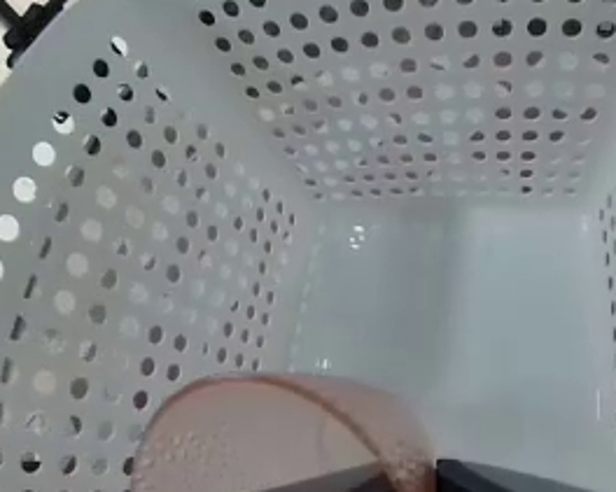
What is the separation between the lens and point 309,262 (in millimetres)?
286

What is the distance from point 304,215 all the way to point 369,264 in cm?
6.7

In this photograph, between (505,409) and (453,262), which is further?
(453,262)

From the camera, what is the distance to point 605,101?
0.13 m

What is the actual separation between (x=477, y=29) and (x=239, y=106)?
140mm

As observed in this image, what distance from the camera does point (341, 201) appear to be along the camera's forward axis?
0.911 feet

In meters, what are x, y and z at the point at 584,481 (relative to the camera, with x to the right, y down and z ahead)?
(0.149, 0.137, 0.132)

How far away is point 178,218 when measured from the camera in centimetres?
19.7

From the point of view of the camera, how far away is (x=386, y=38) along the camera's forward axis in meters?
0.15

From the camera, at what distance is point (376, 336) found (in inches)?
9.30

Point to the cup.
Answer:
(257, 437)

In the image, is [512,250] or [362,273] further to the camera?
[362,273]

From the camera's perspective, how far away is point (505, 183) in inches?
8.03

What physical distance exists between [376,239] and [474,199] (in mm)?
79

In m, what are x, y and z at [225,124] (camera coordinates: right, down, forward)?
(-0.051, -0.072, 0.221)

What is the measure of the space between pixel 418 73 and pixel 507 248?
0.420ft

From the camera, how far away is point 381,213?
271mm

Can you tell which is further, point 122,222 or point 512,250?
point 512,250
